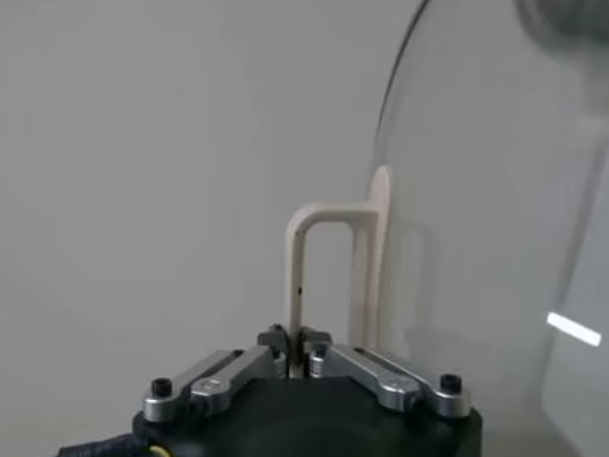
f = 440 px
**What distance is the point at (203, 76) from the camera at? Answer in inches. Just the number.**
20.6

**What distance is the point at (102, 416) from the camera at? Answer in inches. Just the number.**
24.9

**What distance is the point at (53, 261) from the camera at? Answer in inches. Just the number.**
23.1

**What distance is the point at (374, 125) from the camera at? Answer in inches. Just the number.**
20.9

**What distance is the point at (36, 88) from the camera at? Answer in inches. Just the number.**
21.5

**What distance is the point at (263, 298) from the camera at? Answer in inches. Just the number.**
22.9

